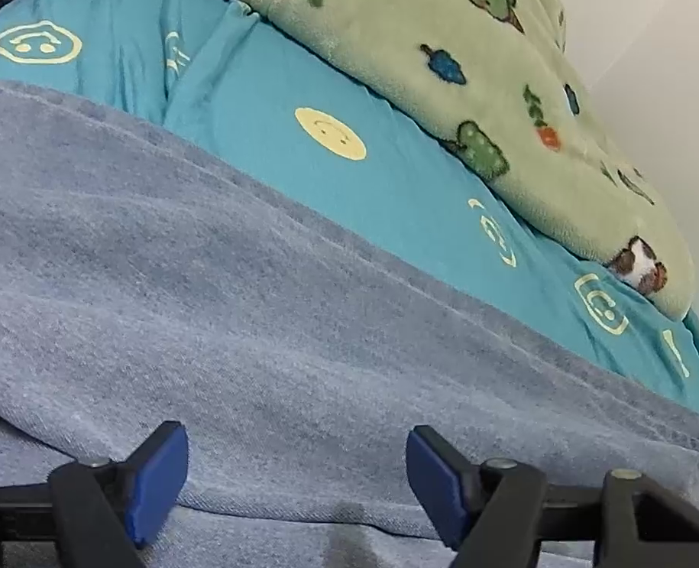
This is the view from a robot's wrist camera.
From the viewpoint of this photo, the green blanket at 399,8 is 58.9 centimeters away.
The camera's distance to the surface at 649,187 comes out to 86.0 centimeters.
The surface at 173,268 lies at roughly 25.7 centimeters from the camera.
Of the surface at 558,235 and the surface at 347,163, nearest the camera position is the surface at 347,163.
